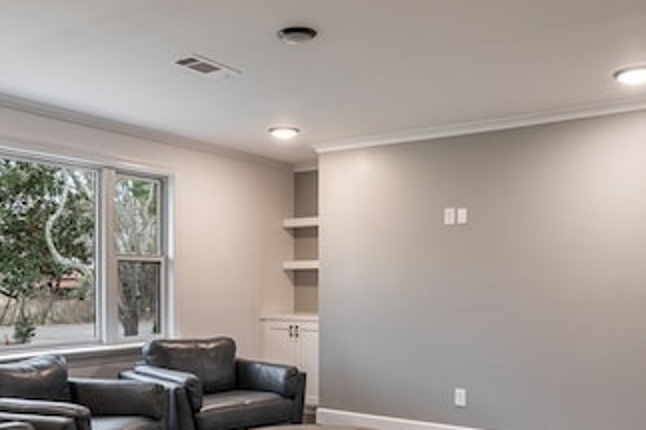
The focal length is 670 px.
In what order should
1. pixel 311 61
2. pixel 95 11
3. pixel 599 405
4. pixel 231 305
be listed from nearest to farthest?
1. pixel 95 11
2. pixel 311 61
3. pixel 599 405
4. pixel 231 305

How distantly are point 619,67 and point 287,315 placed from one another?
135 inches

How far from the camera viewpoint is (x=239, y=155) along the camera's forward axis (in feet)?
19.6

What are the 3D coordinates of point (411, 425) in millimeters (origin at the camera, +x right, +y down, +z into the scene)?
(674, 1620, 5029)

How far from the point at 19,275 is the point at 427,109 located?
9.62ft

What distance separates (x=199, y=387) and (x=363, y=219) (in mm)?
2086

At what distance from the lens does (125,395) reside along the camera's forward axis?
12.1 ft

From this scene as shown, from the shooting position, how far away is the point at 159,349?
4.52 metres

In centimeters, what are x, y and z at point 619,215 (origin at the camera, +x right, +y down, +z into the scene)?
(187, 2, 440)

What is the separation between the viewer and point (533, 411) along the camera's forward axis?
15.0 feet

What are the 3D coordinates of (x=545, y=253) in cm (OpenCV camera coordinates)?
(150, 27, 466)

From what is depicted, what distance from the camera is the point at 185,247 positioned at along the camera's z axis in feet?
17.7

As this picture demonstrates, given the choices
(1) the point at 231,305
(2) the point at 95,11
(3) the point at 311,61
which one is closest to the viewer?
(2) the point at 95,11

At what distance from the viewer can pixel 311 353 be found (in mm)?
5855

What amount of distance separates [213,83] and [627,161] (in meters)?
2.63

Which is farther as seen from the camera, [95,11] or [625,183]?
[625,183]

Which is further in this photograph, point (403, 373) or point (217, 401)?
point (403, 373)

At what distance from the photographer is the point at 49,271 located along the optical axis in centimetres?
450

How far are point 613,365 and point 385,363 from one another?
1648 mm

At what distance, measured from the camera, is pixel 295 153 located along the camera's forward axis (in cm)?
609

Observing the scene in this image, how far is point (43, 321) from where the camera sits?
4.43 m

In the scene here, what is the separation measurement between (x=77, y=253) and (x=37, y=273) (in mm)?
347

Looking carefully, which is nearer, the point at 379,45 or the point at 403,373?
the point at 379,45
